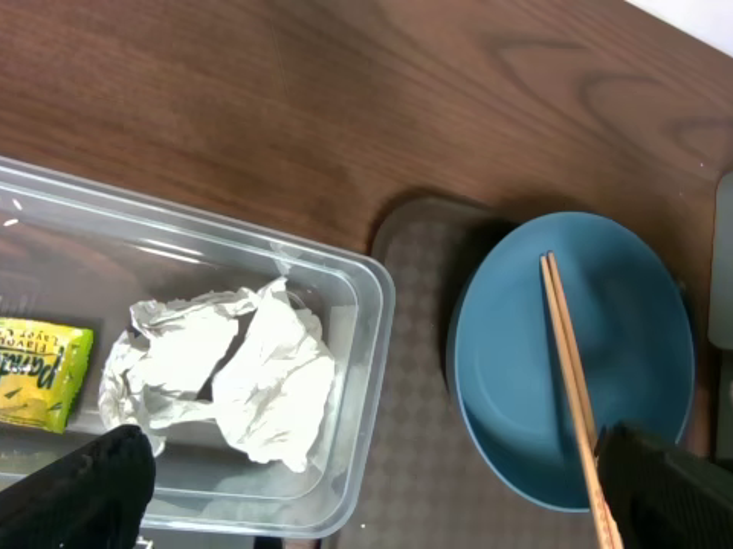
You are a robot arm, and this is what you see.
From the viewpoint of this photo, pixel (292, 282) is 30.9 cm away.
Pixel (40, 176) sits 19.9 cm from the camera.
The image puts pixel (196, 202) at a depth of 31.5 cm.
